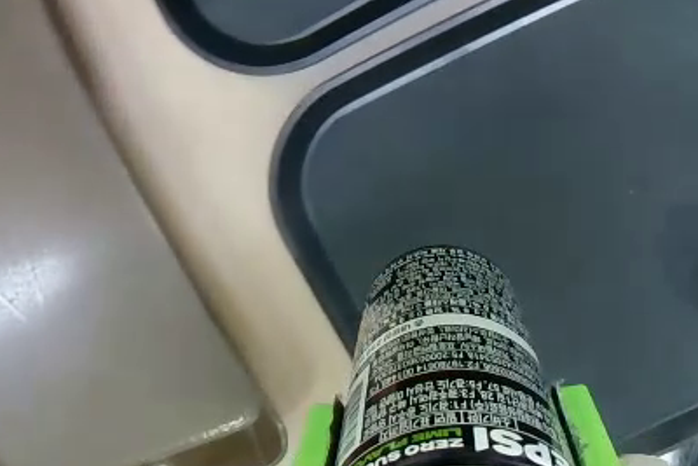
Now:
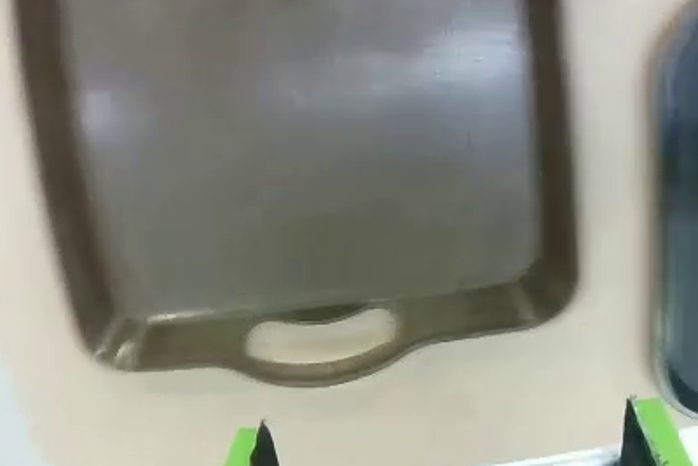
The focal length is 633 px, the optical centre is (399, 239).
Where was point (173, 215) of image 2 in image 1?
[8, 422]
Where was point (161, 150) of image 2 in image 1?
out of view
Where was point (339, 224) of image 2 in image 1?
[102, 408]
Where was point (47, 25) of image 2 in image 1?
out of view
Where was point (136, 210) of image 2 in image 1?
out of view
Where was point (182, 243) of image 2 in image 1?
[22, 440]
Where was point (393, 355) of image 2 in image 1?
out of view
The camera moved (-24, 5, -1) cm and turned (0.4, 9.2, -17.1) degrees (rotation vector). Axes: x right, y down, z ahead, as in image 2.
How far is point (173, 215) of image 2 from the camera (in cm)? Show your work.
Match in image 1: (8, 422)
Lens distortion: too large to triangulate
Estimated depth ≈ 34.1 cm
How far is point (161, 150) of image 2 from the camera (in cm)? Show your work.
Match in image 1: out of view, so can't triangulate
Estimated depth ≈ 33.0 cm
